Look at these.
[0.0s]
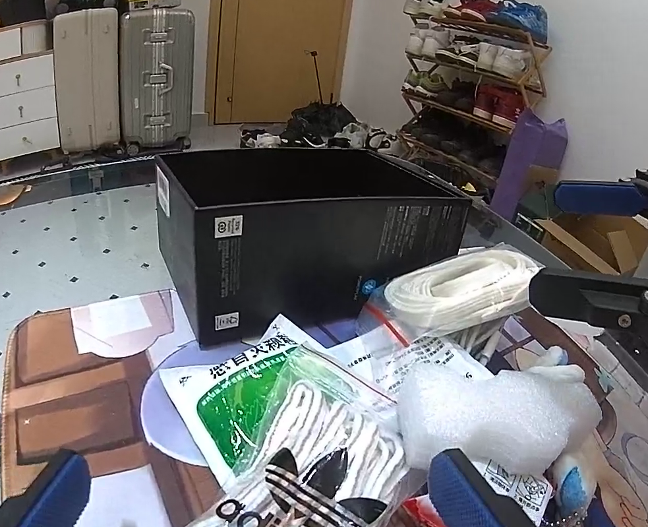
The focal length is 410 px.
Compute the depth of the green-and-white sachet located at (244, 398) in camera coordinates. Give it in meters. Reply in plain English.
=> Seen from the camera, the green-and-white sachet located at (244, 398) lies at a depth of 0.162 m.
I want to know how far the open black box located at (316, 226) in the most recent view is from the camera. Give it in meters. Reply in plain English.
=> The range from the camera to the open black box located at (316, 226) in the most recent view is 0.198 m.
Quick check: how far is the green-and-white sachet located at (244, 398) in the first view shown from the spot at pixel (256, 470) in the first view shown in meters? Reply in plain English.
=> The 3D distance between the green-and-white sachet located at (244, 398) in the first view shown and the spot at pixel (256, 470) in the first view shown comes to 0.045 m.
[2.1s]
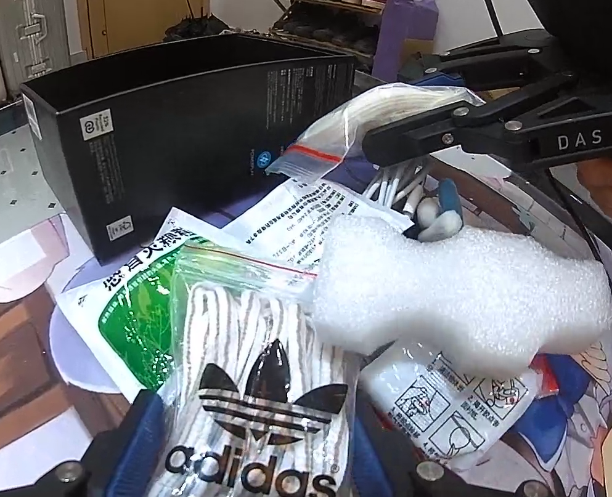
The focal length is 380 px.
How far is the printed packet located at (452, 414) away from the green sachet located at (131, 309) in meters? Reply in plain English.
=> The 3D distance between the printed packet located at (452, 414) and the green sachet located at (131, 309) comes to 0.120 m.
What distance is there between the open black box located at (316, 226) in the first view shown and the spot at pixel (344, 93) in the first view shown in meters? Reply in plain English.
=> The distance of the open black box located at (316, 226) in the first view shown from the spot at pixel (344, 93) in the first view shown is about 2.628 m.
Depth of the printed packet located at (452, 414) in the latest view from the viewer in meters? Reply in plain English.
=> Looking through the camera, the printed packet located at (452, 414) in the latest view is about 0.103 m away.
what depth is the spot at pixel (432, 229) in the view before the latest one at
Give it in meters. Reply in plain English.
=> The range from the camera to the spot at pixel (432, 229) in the view before the latest one is 0.241 m.
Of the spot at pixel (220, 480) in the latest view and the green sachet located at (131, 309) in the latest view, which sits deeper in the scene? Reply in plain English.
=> Looking at the spot at pixel (220, 480) in the latest view and the green sachet located at (131, 309) in the latest view, the one further back is the green sachet located at (131, 309) in the latest view.
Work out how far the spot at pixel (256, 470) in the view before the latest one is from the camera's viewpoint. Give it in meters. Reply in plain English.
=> The depth at the spot at pixel (256, 470) in the view before the latest one is 0.121 m.
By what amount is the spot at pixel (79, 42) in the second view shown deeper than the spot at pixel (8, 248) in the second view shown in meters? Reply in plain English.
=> Along the optical axis, the spot at pixel (79, 42) in the second view shown is offset behind the spot at pixel (8, 248) in the second view shown by 1.568 m.
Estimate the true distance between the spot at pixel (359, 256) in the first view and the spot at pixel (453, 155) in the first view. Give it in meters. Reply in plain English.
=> The 3D distance between the spot at pixel (359, 256) in the first view and the spot at pixel (453, 155) in the first view comes to 1.610 m.
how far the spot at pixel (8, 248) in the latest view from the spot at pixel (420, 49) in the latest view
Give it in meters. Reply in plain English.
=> The real-world distance between the spot at pixel (8, 248) in the latest view and the spot at pixel (420, 49) in the latest view is approximately 1.597 m.
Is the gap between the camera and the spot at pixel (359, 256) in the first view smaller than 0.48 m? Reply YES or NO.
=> YES
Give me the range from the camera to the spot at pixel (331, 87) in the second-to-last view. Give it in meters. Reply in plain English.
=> Measured from the camera, the spot at pixel (331, 87) in the second-to-last view is 2.544 m away.
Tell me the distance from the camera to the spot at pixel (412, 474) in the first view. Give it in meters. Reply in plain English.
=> From where the picture was taken, the spot at pixel (412, 474) in the first view is about 0.131 m away.
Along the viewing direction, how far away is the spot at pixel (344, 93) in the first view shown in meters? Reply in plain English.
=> Along the camera's viewing axis, the spot at pixel (344, 93) in the first view shown is 2.567 m out.
